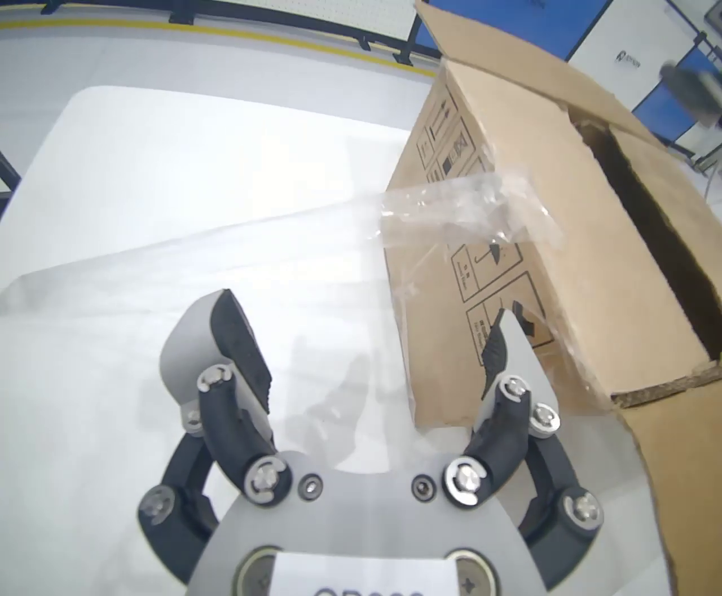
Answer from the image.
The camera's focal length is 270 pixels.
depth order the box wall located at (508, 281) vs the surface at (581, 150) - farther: surface at (581, 150)
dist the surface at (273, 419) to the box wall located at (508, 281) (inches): 7
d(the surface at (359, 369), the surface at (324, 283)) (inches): 3
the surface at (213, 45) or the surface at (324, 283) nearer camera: surface at (324, 283)
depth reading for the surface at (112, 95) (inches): 11
